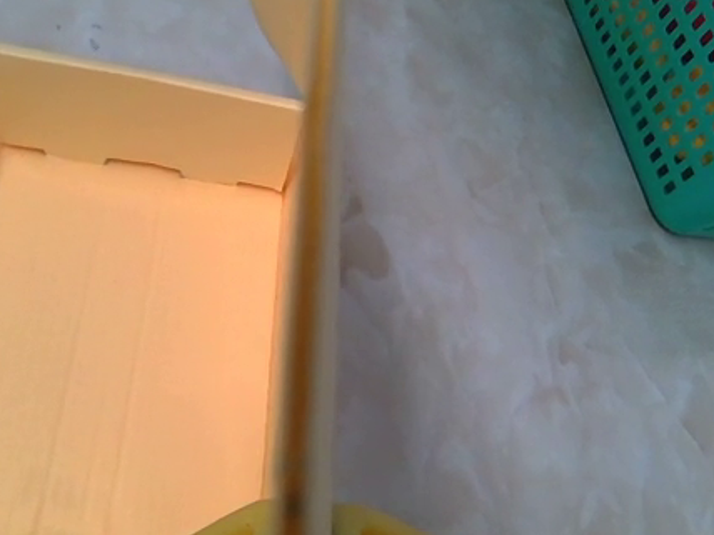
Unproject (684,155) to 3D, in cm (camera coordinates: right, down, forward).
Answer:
(17.2, -5.9, 36.0)

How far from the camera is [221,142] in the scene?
0.211 meters

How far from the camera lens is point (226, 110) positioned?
20.1 centimetres

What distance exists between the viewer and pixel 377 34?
13.32 inches

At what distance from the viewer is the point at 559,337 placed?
0.305 meters

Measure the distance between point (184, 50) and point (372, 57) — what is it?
99 mm

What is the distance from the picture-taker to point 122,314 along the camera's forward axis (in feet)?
0.634

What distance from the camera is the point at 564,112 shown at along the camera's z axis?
390 millimetres

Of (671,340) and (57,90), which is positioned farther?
(671,340)

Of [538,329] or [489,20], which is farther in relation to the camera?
[489,20]

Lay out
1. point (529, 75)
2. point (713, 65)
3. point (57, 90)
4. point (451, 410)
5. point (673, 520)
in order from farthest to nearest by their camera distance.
point (529, 75), point (713, 65), point (673, 520), point (451, 410), point (57, 90)

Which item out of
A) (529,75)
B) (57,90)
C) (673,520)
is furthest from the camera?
(529,75)

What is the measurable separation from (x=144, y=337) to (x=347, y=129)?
0.483 ft

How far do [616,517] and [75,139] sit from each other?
0.254 m

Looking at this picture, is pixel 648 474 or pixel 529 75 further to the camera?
pixel 529 75

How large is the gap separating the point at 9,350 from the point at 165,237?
59mm

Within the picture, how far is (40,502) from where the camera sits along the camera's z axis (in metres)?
0.162

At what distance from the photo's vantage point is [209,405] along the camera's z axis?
0.190m

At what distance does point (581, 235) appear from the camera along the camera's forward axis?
0.346m

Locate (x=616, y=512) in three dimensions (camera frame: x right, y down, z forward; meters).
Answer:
(0.107, 0.102, 0.275)

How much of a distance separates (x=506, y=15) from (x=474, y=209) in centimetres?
15.8

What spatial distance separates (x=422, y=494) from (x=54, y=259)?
0.149 metres

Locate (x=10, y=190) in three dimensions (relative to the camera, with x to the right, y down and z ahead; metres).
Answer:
(-0.109, -0.024, 0.199)
